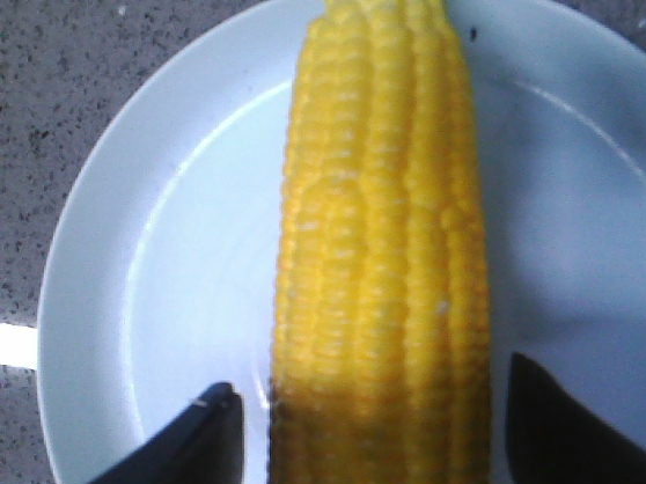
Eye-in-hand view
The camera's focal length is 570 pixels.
> If this photo were printed and then turned round through a half circle, which side would the plate at [614, 176] be on, left or right?
Left.
> In a per-half count of items, which half's total, right or left, does the plate at [614, 176] add to?
Right.
